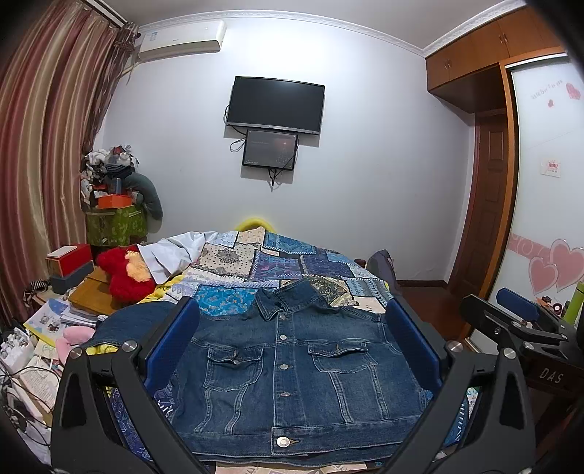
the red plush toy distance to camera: 59.6 centimetres
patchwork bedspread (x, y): (277, 263)
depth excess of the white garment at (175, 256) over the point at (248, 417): 59.0 centimetres
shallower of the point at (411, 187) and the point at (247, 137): The point at (247, 137)
